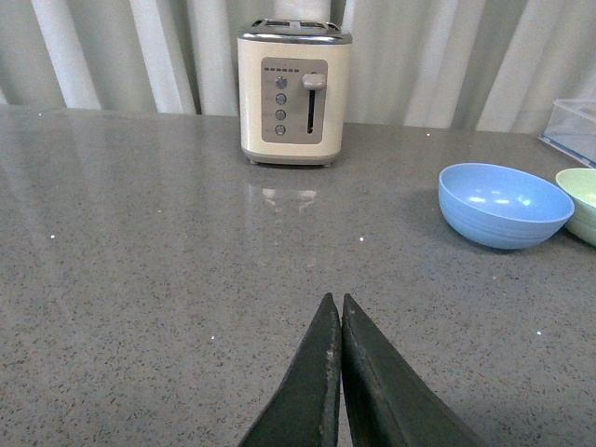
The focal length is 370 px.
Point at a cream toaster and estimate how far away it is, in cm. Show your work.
Location: (292, 60)
Endpoints: (239, 89), (346, 94)
Size in pixels = √((346 − 239)² + (94 − 89)²) = 107 px
Physical size ≈ 14.3 cm
Distance from the camera = focal length × physical size / size in pixels = 370 × 14.3 / 107 = 49.4 cm
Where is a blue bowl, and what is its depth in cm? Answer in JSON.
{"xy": [501, 207], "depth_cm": 44.1}
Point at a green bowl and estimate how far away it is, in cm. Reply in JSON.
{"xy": [575, 181], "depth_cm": 46.1}
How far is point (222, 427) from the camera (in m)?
0.222
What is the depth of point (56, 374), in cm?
24.8
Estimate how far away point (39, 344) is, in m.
0.269
